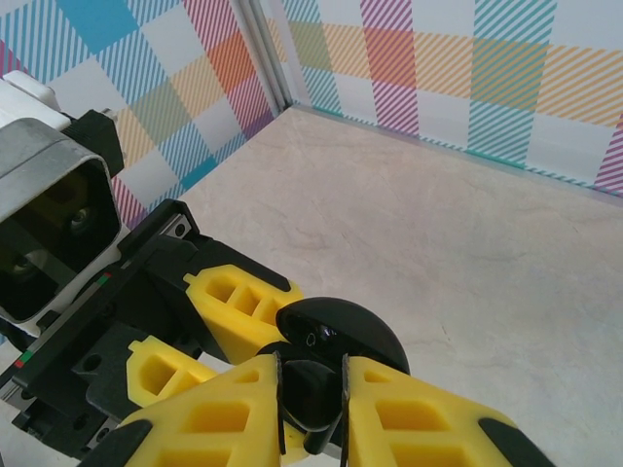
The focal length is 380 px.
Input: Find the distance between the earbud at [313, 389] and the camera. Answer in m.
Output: 0.086 m.
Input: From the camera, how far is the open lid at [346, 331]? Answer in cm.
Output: 11.9 cm.
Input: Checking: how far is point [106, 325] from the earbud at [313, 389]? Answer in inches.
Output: 3.5 in.
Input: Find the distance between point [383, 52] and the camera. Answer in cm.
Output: 58.5 cm.
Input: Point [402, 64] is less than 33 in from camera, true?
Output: Yep.
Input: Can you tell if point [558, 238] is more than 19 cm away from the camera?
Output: Yep.
